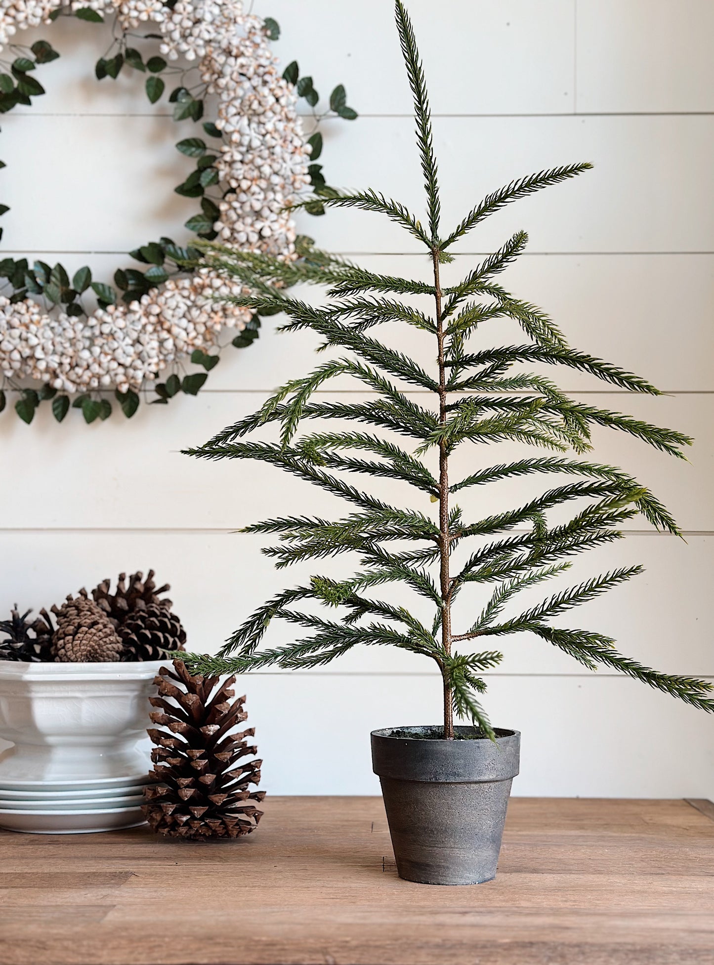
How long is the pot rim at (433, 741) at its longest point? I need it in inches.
Somewhere around 4.8 in.
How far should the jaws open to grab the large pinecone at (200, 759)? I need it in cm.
Probably around 8.5 cm.
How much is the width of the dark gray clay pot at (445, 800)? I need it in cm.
About 12.1 cm across.
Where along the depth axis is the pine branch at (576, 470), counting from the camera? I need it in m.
Maybe 1.042 m.
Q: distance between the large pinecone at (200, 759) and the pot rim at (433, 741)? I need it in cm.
roughly 23.4 cm
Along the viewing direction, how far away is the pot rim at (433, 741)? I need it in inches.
That's 39.9 in.
